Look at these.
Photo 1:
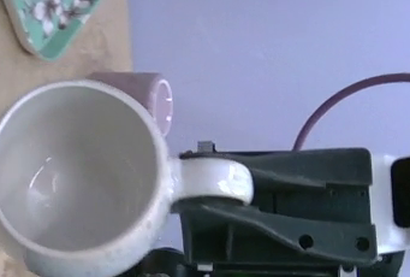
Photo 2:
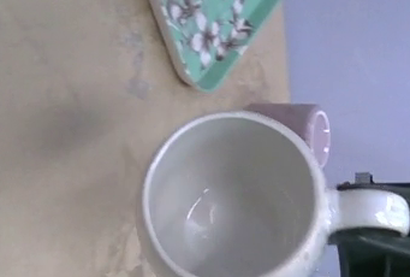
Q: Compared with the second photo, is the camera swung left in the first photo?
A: no
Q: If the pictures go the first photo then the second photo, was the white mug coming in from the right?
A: no
